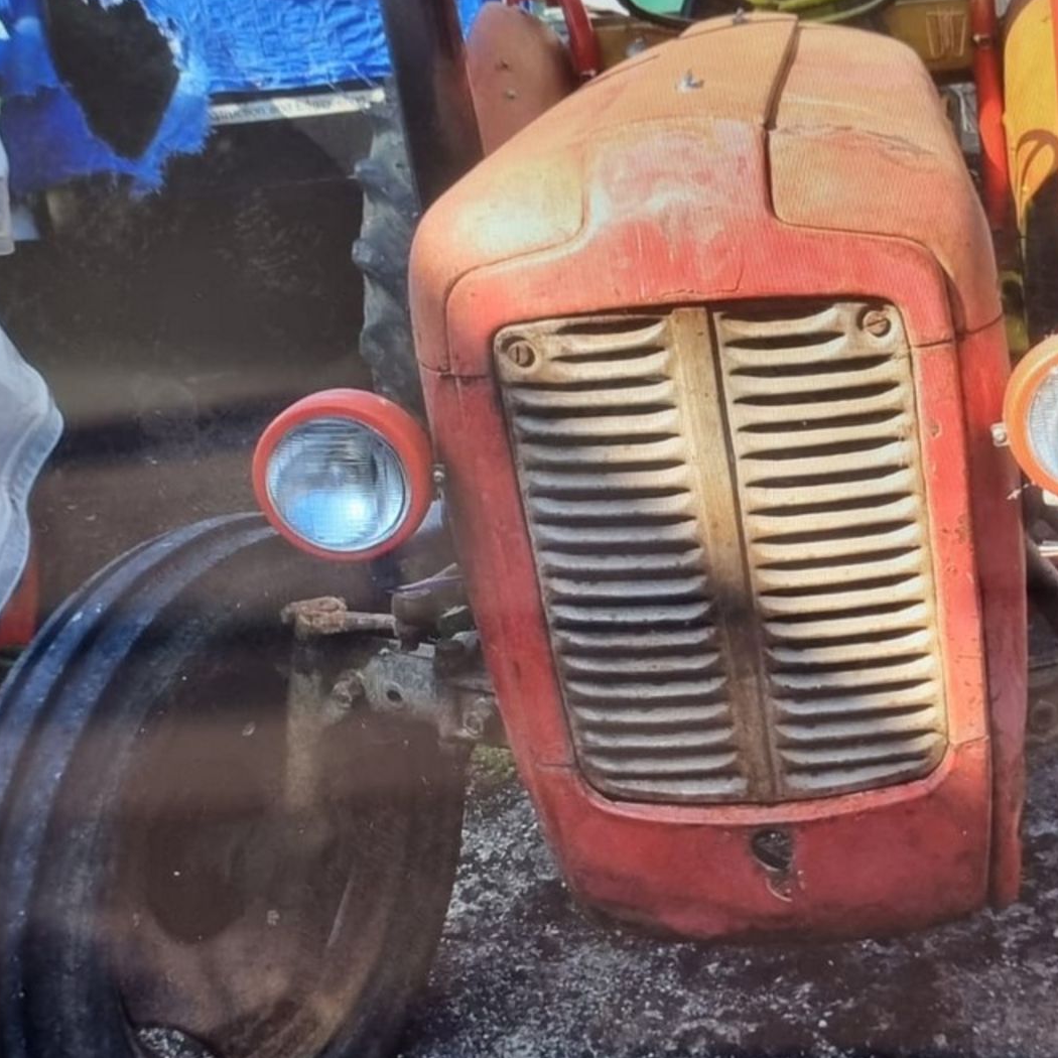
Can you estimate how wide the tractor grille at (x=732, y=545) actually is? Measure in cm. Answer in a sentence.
The tractor grille at (x=732, y=545) is approximately 38.3 centimetres in width.
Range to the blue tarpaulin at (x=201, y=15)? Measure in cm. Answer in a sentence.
The distance from the camera to the blue tarpaulin at (x=201, y=15) is 424.9 centimetres.
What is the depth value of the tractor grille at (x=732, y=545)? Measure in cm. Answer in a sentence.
The depth of the tractor grille at (x=732, y=545) is 202.1 centimetres.
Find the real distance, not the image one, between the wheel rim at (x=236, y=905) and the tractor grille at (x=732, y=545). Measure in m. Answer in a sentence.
Taking depth into account, the wheel rim at (x=236, y=905) and the tractor grille at (x=732, y=545) are 0.827 metres apart.
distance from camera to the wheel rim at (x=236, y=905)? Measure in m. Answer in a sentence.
From where the picture was taken, the wheel rim at (x=236, y=905) is about 2.477 metres away.
